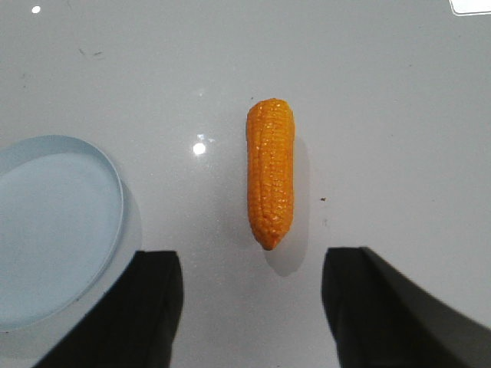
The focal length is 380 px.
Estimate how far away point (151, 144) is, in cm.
38.8
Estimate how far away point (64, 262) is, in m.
0.345
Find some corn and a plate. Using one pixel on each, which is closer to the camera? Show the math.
Corn: at (270, 118), depth: about 32.7 cm
Plate: at (62, 199), depth: about 37.3 cm
Compare the depths: 32.7 < 37.3
Closer to the camera: corn
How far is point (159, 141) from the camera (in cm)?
38.9
